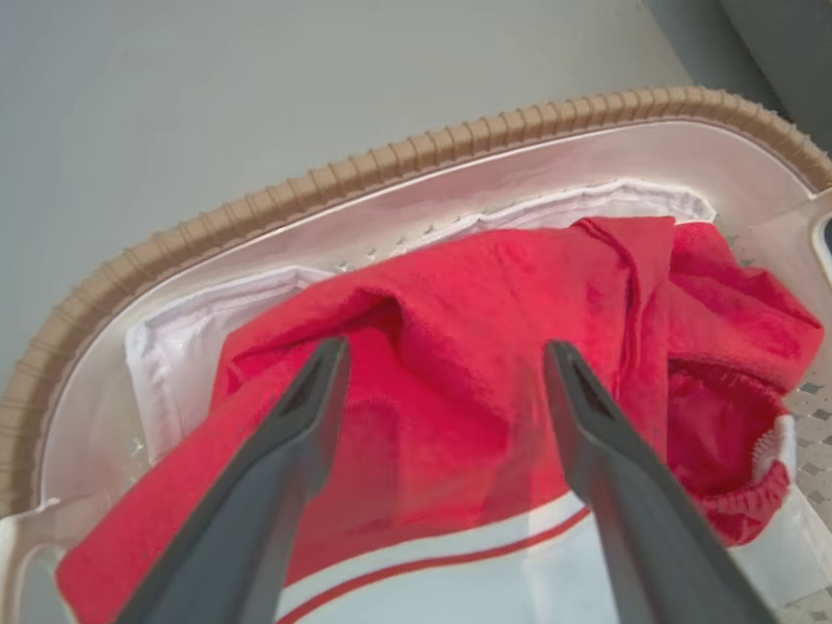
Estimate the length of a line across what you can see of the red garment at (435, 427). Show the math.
Real size ≈ 7.9 cm
Opposite edges: (410, 254), (450, 531)
Size in pixels = √((450 - 410)² + (531 - 254)²) = 280 px
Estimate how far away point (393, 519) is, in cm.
13.4
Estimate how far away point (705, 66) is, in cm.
39.0
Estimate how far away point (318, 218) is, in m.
0.159
